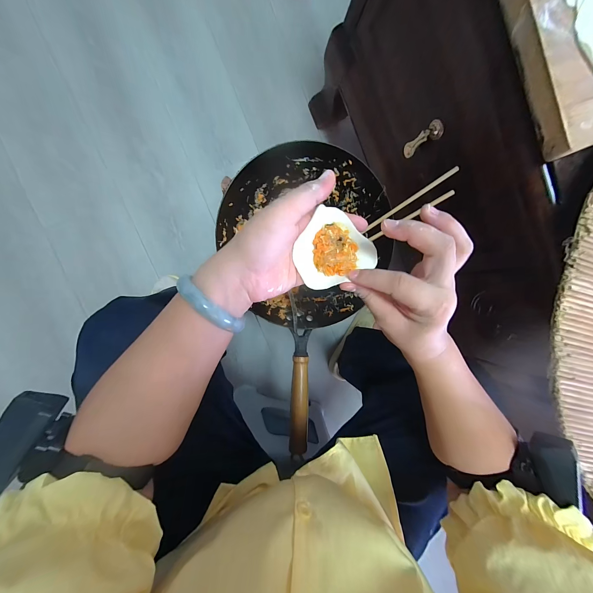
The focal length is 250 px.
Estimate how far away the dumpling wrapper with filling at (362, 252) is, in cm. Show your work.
Endpoints: (313, 213), (347, 282)
True size ~ 7.5 cm
Apparent size = sqrt((347 - 313)**2 + (282 - 213)**2) = 77 px
Depth = focal length * true size / apparent size = 250 * 7.5 / 77 = 24.4 cm
